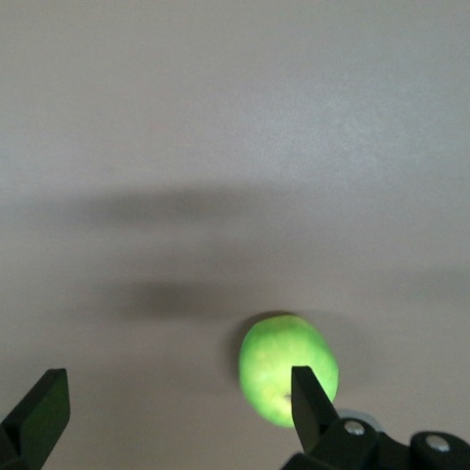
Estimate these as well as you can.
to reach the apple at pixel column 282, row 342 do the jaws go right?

Yes.

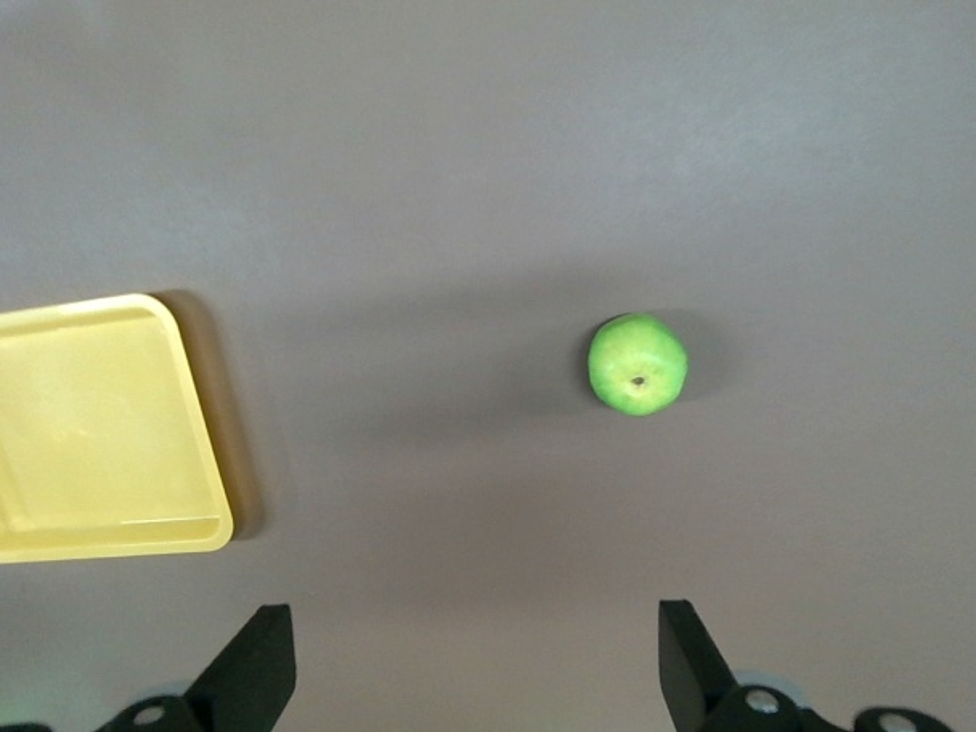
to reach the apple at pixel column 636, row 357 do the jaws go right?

Yes.

